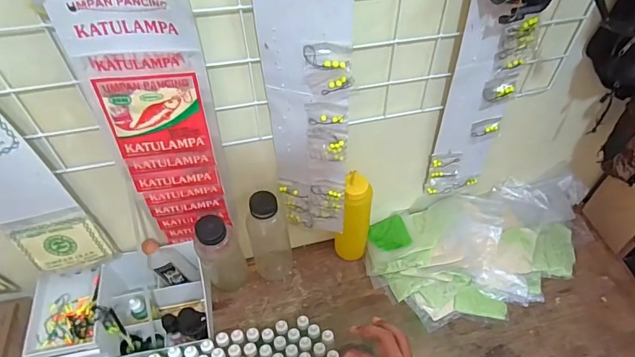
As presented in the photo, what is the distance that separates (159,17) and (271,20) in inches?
4.07

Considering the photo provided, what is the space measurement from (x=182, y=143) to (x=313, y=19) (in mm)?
203

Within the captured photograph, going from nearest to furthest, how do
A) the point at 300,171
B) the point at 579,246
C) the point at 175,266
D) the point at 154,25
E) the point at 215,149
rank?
1. the point at 154,25
2. the point at 215,149
3. the point at 300,171
4. the point at 175,266
5. the point at 579,246

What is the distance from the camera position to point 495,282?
0.705 meters

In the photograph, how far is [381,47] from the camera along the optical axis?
0.525 m

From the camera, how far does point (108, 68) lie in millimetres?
443

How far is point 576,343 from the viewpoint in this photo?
65.5 cm

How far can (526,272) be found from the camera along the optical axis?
2.348 feet

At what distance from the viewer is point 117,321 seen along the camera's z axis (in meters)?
0.654

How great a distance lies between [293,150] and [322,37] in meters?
0.170

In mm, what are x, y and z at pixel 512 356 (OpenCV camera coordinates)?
(319, 291, 642)

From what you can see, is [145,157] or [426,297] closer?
[145,157]

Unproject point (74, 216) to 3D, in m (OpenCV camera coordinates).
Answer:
(-0.309, 0.051, 0.571)

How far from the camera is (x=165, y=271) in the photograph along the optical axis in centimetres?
67.5

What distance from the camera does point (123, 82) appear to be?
17.85 inches

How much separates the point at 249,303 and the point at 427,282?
1.013 ft

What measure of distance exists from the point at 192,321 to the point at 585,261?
703 millimetres

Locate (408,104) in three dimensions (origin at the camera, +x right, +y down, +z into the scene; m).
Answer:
(0.141, -0.110, 0.642)

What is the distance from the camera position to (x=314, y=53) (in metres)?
0.460

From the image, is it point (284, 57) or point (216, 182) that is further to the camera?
point (216, 182)

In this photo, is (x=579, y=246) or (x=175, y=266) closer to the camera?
(x=175, y=266)

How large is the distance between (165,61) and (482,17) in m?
0.354

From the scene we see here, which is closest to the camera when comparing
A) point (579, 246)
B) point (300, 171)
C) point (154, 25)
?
point (154, 25)
